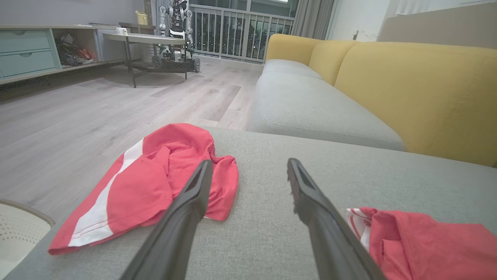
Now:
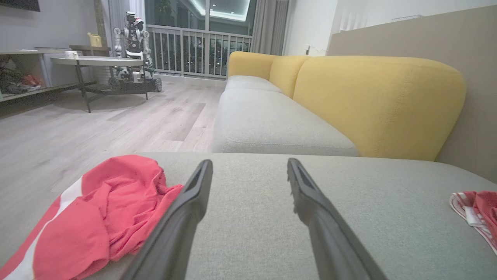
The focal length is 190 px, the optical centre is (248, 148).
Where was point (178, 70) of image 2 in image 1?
[216, 51]
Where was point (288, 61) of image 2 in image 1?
[332, 46]
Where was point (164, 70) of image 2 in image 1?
[203, 51]
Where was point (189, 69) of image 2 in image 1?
[227, 51]
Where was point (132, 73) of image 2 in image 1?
[174, 52]
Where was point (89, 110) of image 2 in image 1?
[134, 85]
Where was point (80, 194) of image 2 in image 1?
[142, 154]
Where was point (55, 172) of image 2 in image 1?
[106, 138]
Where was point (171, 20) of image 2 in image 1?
[212, 1]
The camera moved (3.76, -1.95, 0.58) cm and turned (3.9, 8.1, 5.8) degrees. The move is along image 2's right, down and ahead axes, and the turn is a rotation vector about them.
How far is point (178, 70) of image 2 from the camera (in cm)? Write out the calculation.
Match in image 1: (216, 51)
Lens distortion: small
Corrected for the turn = (216, 51) rotated by (-3.9, -8.1, -5.8) degrees = (180, 69)
Disparity in x = 180 - 178 = 2 px, too small to triangulate
Depth by eye ≈ 382.7 cm
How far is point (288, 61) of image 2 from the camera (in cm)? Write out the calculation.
Match in image 1: (332, 46)
Lens distortion: small
Corrected for the turn = (332, 46) rotated by (-3.9, -8.1, -5.8) degrees = (290, 60)
Disparity in x = 290 - 288 = 2 px, too small to triangulate
Depth by eye ≈ 194.0 cm
